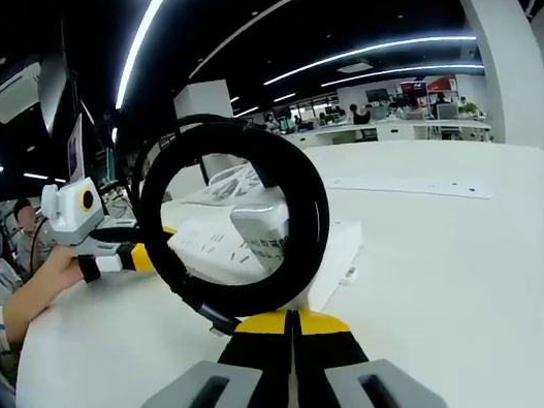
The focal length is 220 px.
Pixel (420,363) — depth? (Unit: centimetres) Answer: 6.6
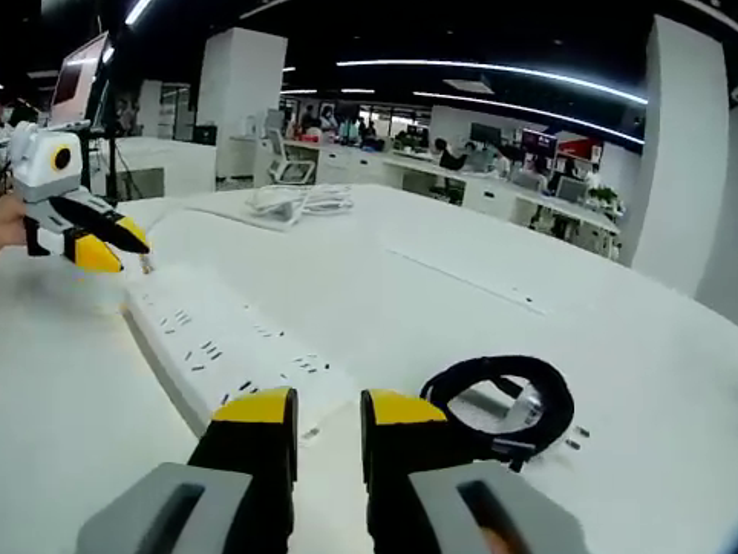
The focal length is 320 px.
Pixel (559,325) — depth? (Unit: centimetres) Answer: 36.5
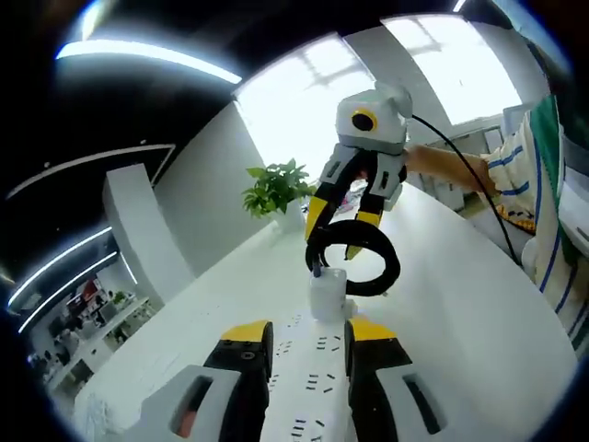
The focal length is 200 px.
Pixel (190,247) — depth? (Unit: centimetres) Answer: 301.1
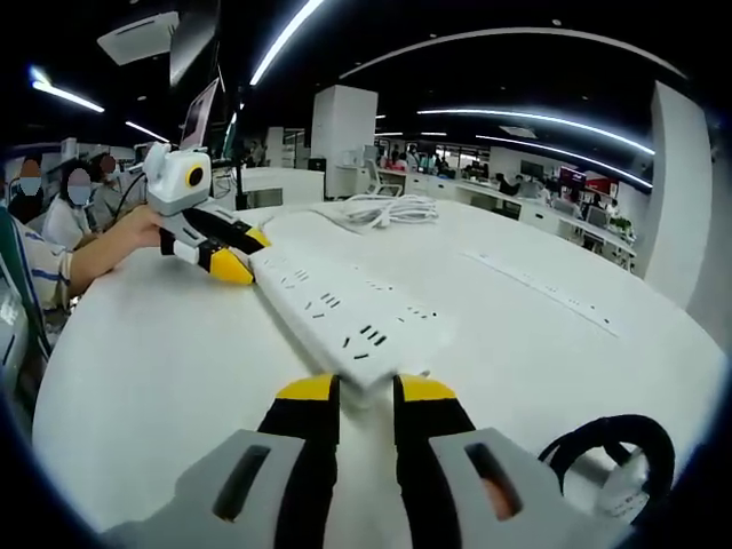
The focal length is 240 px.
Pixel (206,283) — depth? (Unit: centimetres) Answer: 23.0
